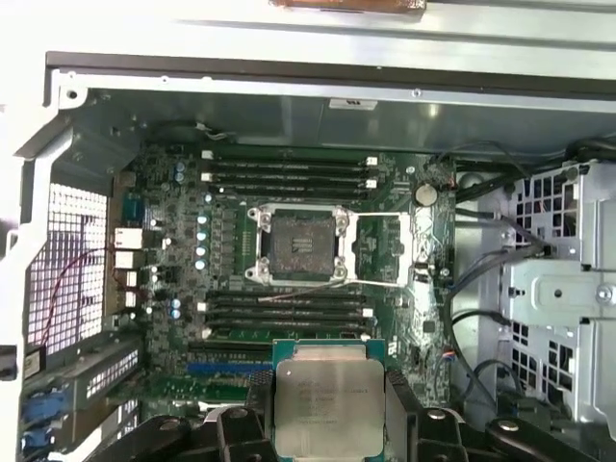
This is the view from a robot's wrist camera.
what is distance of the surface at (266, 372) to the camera About 149 mm from the camera.
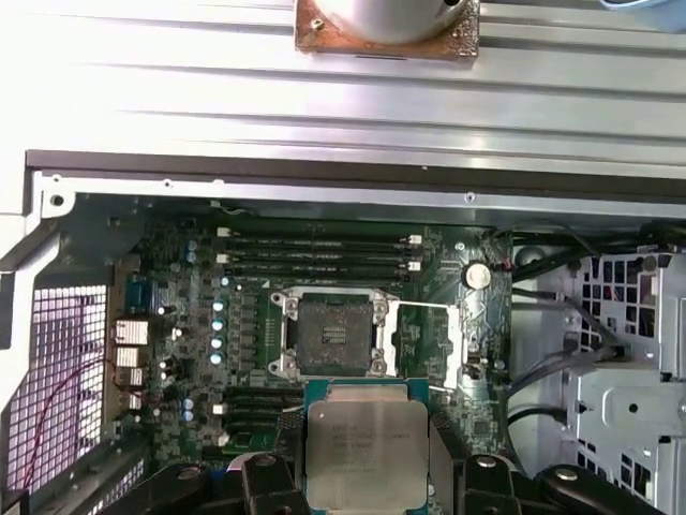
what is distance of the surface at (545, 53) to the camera About 374 mm from the camera.
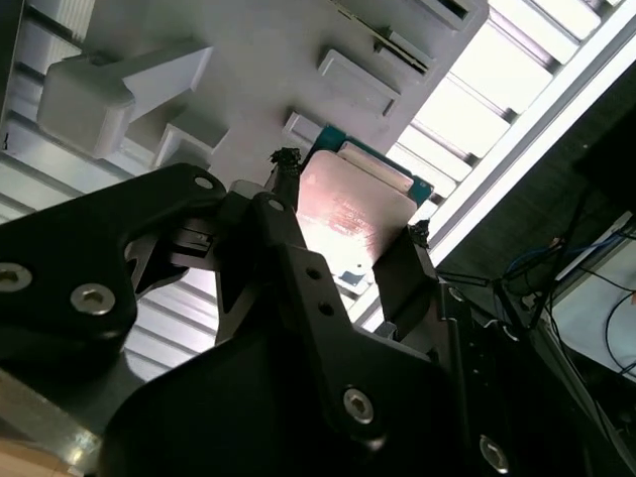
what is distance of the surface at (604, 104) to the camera About 1075 mm from the camera.
